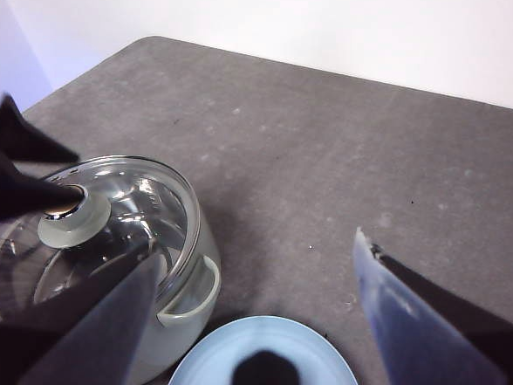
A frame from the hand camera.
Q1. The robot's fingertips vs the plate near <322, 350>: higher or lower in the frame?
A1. The robot's fingertips are higher in the frame.

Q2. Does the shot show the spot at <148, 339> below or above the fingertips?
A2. The spot at <148, 339> appears below the fingertips in the shot.

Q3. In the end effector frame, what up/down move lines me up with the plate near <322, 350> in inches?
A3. The plate near <322, 350> is 10.0 in down.

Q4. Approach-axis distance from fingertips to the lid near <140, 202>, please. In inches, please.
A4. Still 13.4 in.

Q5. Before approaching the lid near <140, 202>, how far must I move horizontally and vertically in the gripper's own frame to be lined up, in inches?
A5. You'd move 5.9 in left and 5.6 in down.

